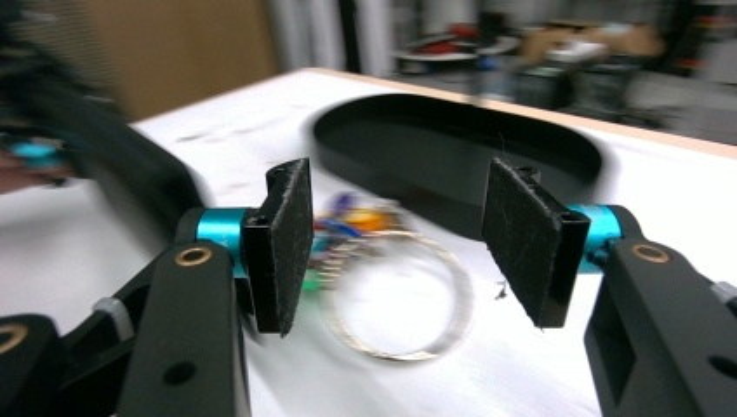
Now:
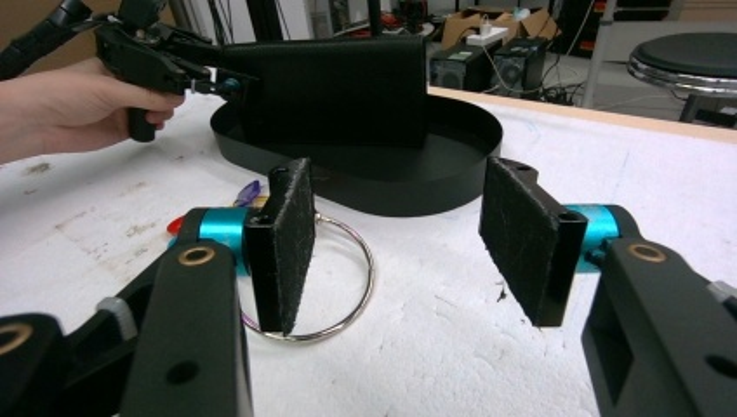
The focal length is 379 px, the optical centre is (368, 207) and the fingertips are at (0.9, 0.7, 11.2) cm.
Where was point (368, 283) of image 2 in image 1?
[455, 308]
